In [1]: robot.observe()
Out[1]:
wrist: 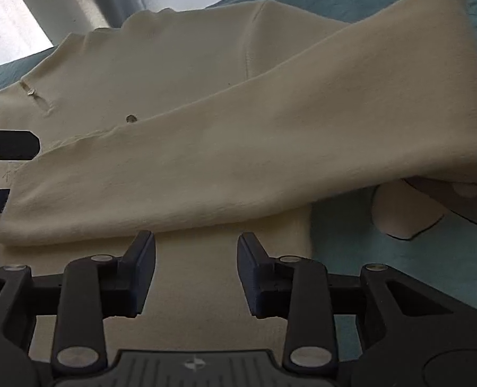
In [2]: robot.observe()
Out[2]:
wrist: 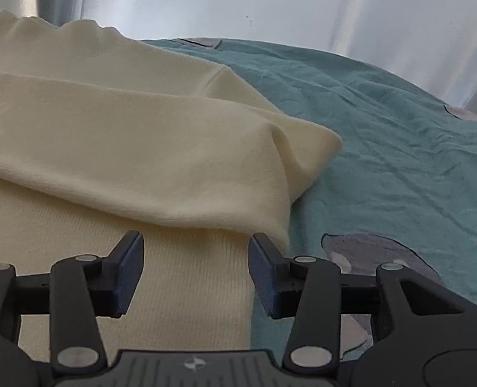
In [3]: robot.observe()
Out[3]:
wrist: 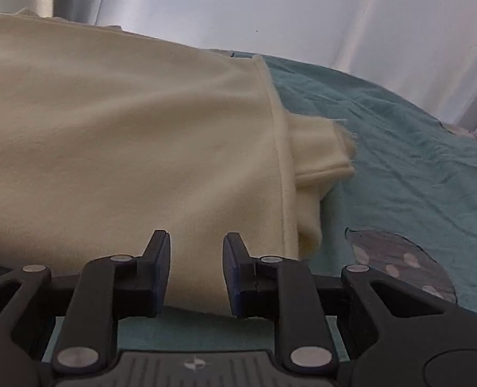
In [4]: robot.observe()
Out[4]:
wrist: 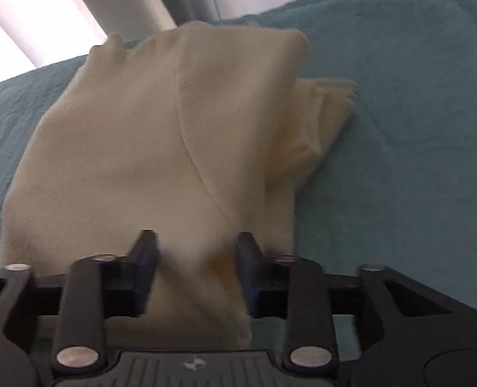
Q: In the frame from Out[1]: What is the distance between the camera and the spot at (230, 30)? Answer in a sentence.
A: The spot at (230, 30) appears at a camera distance of 12 inches.
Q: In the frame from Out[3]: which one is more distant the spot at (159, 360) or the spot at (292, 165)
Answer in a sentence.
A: Measured from the camera, the farther of the spot at (159, 360) and the spot at (292, 165) is the spot at (292, 165).
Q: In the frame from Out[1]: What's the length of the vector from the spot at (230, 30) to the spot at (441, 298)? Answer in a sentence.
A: Taking depth into account, the spot at (230, 30) and the spot at (441, 298) are 12 inches apart.
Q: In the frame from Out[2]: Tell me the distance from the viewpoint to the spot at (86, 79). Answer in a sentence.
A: Seen from the camera, the spot at (86, 79) lies at a depth of 12 inches.
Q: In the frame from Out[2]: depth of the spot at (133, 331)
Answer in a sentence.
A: Judging by eye, the spot at (133, 331) is 7 inches from the camera.
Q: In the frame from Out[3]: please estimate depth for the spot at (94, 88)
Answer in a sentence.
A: Along the camera's viewing axis, the spot at (94, 88) is 10 inches out.
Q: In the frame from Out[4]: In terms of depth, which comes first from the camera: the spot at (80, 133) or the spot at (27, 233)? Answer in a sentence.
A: For the spot at (80, 133) versus the spot at (27, 233), closer to the camera is the spot at (27, 233).
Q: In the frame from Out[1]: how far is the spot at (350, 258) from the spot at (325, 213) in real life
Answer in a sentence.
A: The spot at (350, 258) lies at a distance from the spot at (325, 213) of about 1 inch.
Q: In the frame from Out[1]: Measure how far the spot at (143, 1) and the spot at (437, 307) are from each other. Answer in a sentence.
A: The spot at (437, 307) lies at a distance from the spot at (143, 1) of about 21 inches.
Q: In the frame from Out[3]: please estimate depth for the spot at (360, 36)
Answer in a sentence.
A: The picture puts the spot at (360, 36) at a depth of 19 inches.
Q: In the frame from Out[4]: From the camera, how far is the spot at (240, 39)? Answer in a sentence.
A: The z-distance from the camera to the spot at (240, 39) is 10 inches.
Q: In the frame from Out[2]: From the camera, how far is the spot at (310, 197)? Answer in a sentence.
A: Along the camera's viewing axis, the spot at (310, 197) is 10 inches out.
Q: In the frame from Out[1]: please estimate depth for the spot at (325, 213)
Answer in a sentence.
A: From the lens, the spot at (325, 213) is about 7 inches away.
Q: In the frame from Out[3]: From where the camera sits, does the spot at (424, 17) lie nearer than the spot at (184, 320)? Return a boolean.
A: false
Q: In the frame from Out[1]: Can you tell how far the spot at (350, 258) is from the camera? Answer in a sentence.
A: Judging by eye, the spot at (350, 258) is 7 inches from the camera.
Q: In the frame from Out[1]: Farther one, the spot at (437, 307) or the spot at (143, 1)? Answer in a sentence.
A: For the spot at (437, 307) versus the spot at (143, 1), the deeper object is the spot at (143, 1).
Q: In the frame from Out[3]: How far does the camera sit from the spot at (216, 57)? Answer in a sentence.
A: Relative to the camera, the spot at (216, 57) sits at a depth of 14 inches.
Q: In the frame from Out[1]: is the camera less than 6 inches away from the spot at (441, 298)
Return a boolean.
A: true
